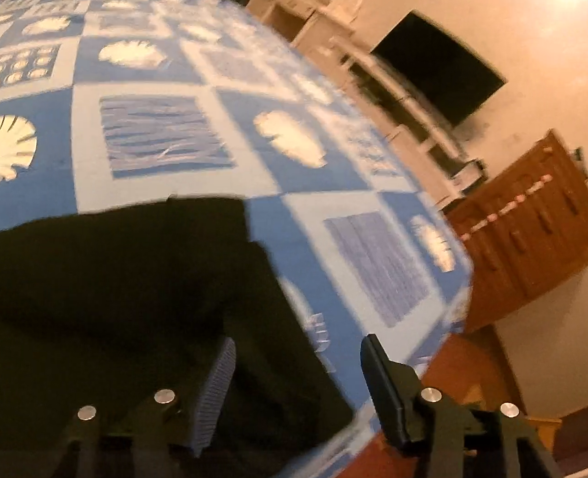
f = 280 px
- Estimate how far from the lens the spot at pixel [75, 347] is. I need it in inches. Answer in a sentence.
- Judging by eye, the spot at pixel [75, 347] is 4.6 inches from the camera.
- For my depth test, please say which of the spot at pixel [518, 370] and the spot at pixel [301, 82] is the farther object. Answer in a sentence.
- Between the spot at pixel [518, 370] and the spot at pixel [301, 82], the object deeper in the scene is the spot at pixel [518, 370].
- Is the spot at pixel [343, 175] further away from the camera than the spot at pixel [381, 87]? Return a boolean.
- false
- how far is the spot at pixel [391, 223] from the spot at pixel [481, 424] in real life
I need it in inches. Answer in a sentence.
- distance from the spot at pixel [481, 424] to the spot at pixel [391, 223] is roughly 16.3 inches
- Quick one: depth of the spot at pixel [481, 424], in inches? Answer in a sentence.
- From the lens, the spot at pixel [481, 424] is about 2.1 inches away.
